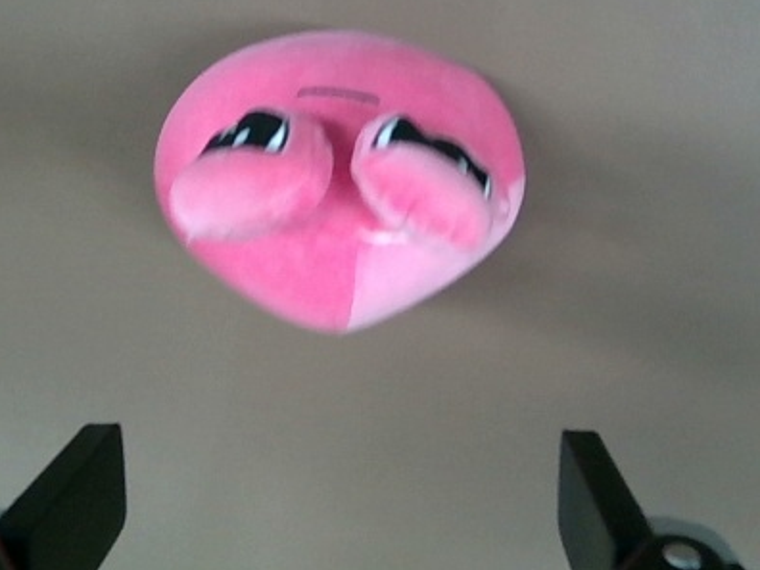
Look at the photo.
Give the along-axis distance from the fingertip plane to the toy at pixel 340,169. 12.3 cm
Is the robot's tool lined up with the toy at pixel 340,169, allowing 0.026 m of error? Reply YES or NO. NO
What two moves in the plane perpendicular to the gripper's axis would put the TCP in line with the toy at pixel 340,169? left by 1.0 cm / up by 4.9 cm
